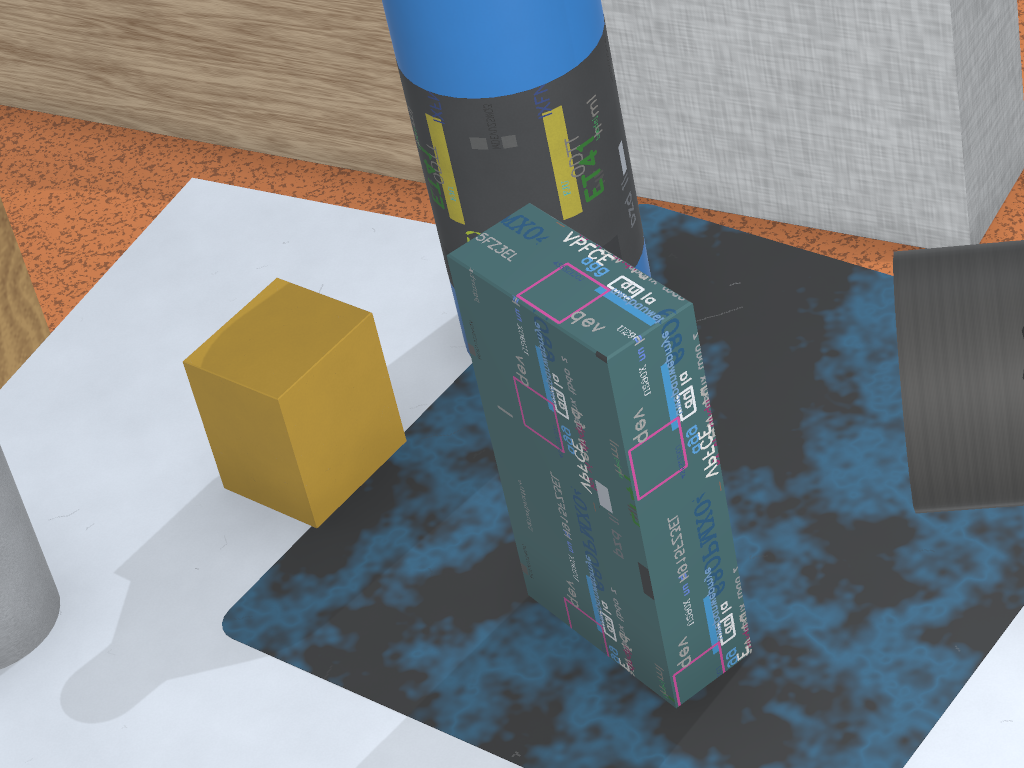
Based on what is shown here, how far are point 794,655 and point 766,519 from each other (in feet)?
0.254

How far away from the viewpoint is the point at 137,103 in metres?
3.018

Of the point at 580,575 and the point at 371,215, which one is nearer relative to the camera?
the point at 580,575

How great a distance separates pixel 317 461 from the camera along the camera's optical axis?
1.162m

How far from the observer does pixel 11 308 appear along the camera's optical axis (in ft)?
5.004

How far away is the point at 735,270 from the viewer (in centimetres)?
125.9

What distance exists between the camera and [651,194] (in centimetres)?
278.8

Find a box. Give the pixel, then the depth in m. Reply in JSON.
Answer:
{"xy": [605, 449], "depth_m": 0.989}

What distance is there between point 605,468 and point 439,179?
0.215 m

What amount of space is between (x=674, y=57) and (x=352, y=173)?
1.410 ft

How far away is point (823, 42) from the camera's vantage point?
255.2 centimetres

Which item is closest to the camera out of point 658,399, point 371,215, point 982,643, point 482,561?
point 658,399

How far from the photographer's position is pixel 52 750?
110.6 centimetres

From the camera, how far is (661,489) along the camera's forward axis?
99.9 centimetres

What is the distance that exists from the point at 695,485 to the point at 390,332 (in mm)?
292

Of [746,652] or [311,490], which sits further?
[311,490]

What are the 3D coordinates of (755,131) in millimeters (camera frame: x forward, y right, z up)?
(2664, 233, 242)

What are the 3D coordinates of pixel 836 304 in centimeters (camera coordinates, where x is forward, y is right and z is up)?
(122.8, 14.3, 3.5)
